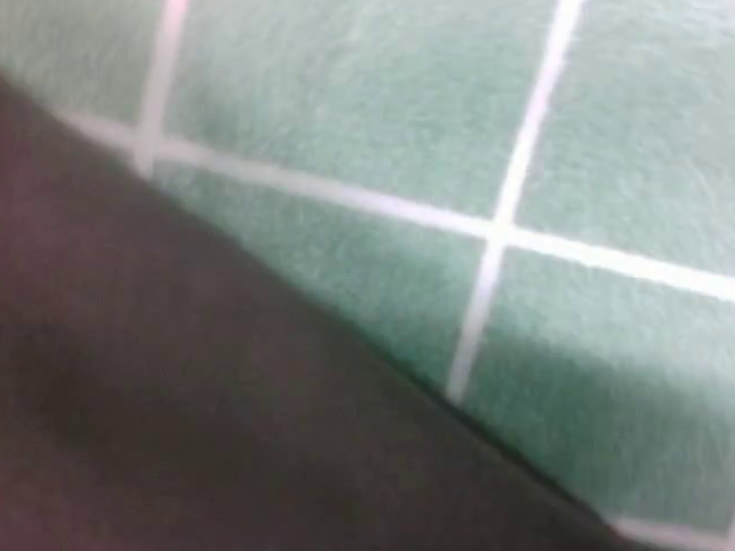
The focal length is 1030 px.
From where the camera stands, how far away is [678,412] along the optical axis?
142 millimetres

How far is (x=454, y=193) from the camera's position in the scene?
13.5cm

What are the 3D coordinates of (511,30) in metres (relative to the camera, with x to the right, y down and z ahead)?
(0.018, -0.031, 0.129)

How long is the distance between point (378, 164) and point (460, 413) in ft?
0.12

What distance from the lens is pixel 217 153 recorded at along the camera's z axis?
0.13 meters

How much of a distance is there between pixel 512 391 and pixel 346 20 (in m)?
0.05

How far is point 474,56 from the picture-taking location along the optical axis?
130 mm

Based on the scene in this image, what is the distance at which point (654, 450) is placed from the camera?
0.469ft

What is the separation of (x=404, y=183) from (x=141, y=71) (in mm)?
35

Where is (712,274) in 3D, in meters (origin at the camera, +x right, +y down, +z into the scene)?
(0.047, 0.000, 0.137)

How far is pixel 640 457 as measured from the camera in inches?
5.64

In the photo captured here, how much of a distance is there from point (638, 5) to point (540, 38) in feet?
0.04

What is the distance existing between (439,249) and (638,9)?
0.04 meters

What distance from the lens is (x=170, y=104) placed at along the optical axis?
0.436 feet

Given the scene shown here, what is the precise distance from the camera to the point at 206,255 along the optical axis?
138mm

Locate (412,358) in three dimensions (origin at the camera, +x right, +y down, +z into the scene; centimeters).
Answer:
(0.6, 1.1, 14.1)

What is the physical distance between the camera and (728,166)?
0.13m

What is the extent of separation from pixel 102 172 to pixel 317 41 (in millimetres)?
32
